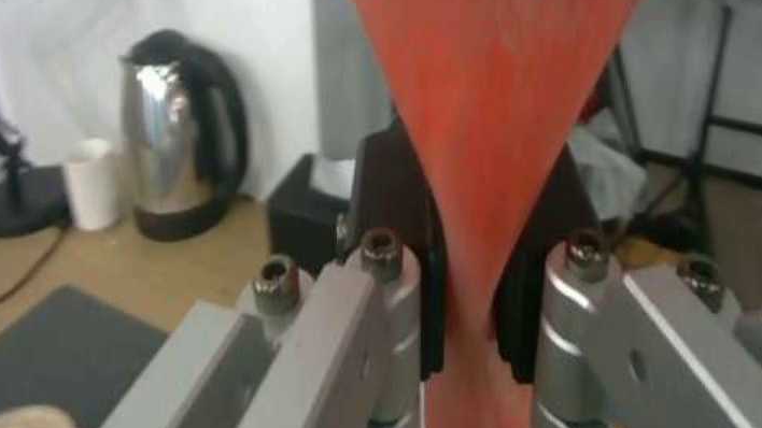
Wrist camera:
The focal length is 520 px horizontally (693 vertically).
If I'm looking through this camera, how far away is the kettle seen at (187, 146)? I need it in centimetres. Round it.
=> Around 79 cm.
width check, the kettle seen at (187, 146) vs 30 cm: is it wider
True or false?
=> False.
